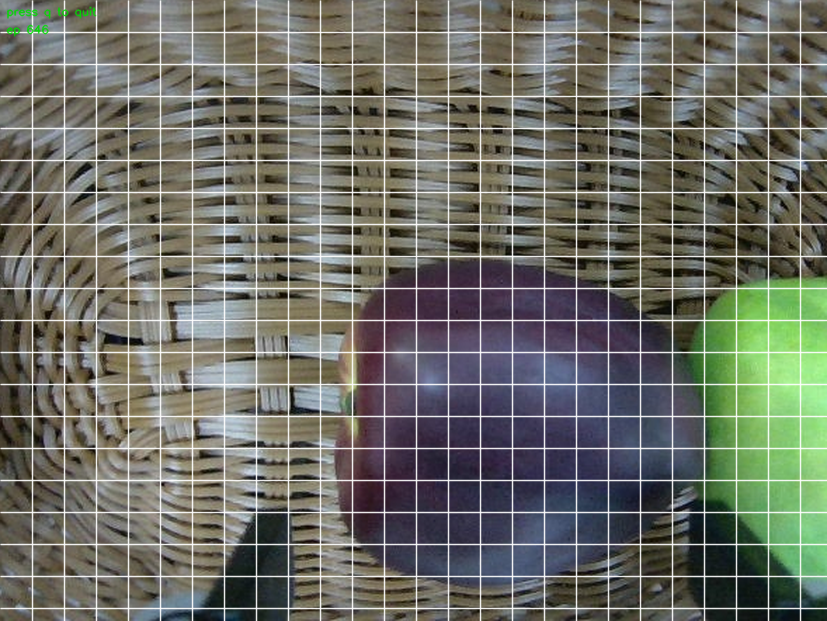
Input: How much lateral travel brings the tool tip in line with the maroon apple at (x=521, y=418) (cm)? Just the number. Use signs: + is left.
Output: -0.5
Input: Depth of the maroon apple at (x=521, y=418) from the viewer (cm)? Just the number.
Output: 13.4
